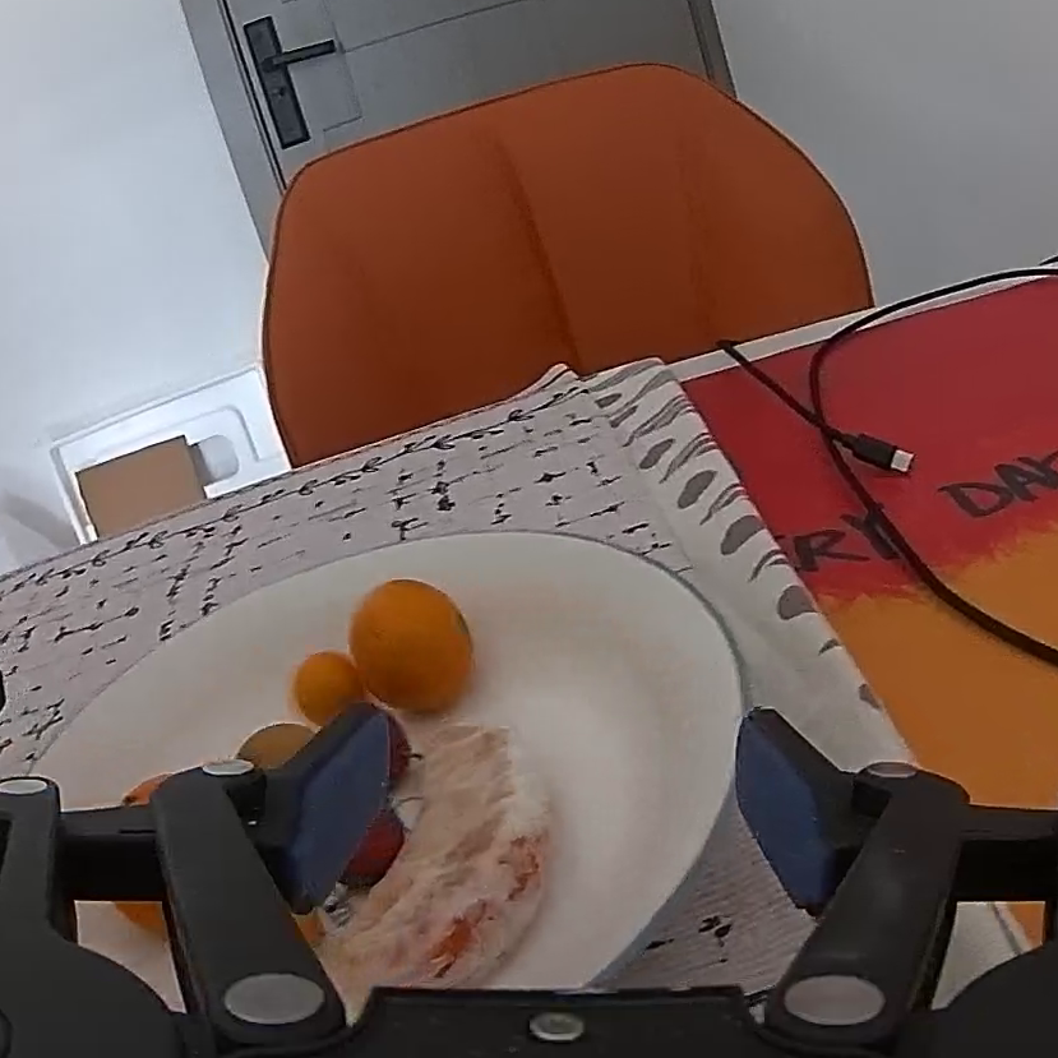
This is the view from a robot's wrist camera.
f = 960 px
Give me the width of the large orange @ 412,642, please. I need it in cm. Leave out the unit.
3.5
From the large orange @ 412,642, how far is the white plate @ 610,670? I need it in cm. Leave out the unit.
5.6
